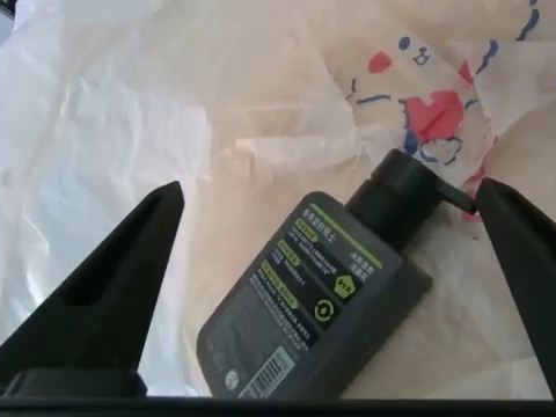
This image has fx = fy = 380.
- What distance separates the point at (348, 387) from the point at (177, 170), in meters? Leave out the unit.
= 0.244
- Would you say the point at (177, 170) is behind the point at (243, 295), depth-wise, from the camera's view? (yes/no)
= Yes.
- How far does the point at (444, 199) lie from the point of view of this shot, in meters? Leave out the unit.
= 0.170
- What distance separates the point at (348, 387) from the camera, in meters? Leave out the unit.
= 0.173
